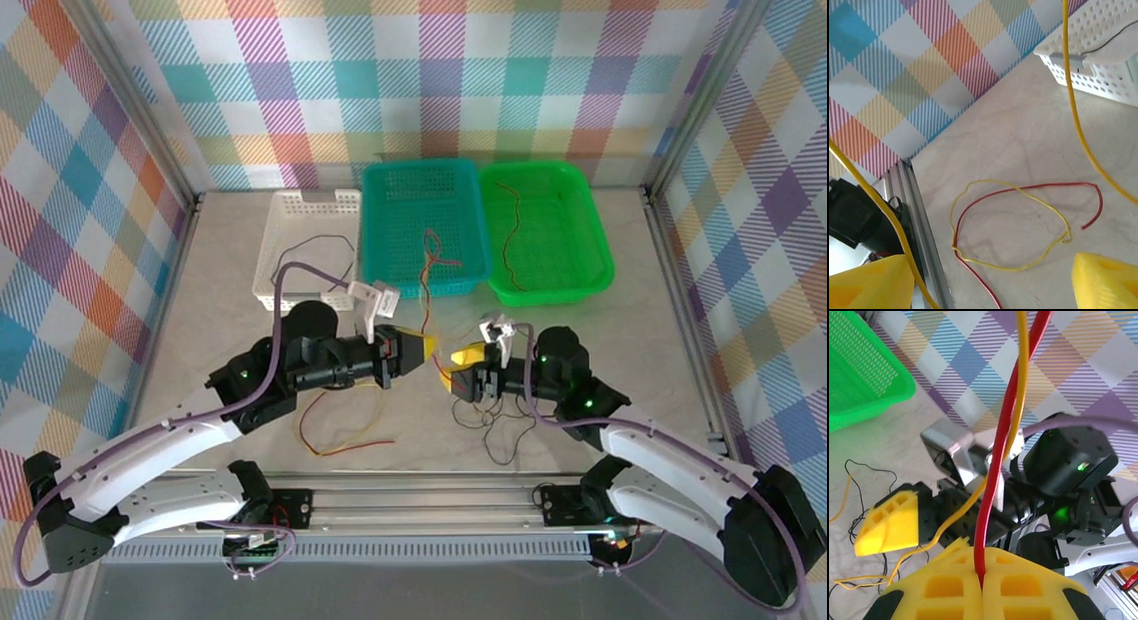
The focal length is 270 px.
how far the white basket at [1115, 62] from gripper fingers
30.5 centimetres.
